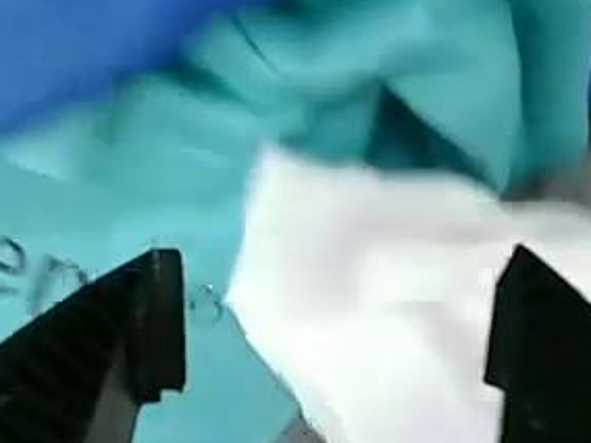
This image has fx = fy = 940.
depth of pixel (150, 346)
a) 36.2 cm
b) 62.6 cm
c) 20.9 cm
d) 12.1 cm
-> d) 12.1 cm
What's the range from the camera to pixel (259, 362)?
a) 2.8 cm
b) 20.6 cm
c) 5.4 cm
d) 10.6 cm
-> b) 20.6 cm
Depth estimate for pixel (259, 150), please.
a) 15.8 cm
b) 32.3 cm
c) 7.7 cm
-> a) 15.8 cm
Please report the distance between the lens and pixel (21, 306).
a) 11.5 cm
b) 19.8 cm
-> b) 19.8 cm
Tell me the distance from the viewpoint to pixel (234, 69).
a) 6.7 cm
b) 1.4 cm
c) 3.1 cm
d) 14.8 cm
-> d) 14.8 cm
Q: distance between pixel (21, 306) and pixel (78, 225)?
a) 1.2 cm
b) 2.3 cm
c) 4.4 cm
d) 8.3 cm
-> b) 2.3 cm
